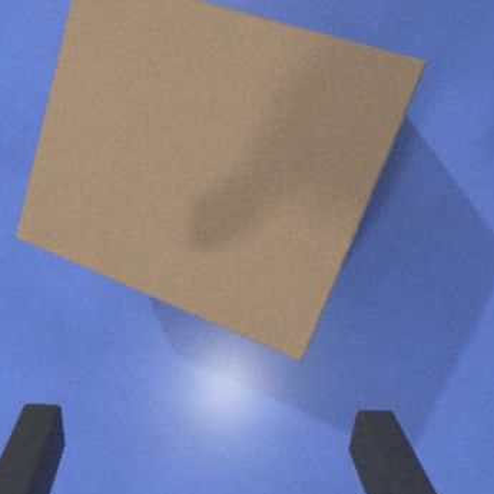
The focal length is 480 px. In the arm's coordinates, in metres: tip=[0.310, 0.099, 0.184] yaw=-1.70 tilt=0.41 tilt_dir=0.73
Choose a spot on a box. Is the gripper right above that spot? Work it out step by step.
Box: pixel (214, 159)
Spot straight below the gripper: (282, 298)
Offset right in the picture ≈ -0.015 m
Offset up in the picture ≈ 0.065 m
Picture right, in the arm's axes = (cos(yaw), sin(yaw)) = (cos(-1.70), sin(-1.70)) = (-0.129, -0.992)
Picture up, in the arm's axes = (-sin(yaw), cos(yaw)) = (0.992, -0.129)
Move = offset right × picture right + offset up × picture up = -0.015 × (-0.129, -0.992) + 0.065 × (0.992, -0.129) = (0.066, 0.006) m
Target = tip + move = (0.310, 0.099) + (0.066, 0.006) = (0.376, 0.105) m
Distance to move = √(0.066² + 0.006²) = 0.066 m
Lined up (within 0.02 m)? 0.066 ≥ 0.02, so no
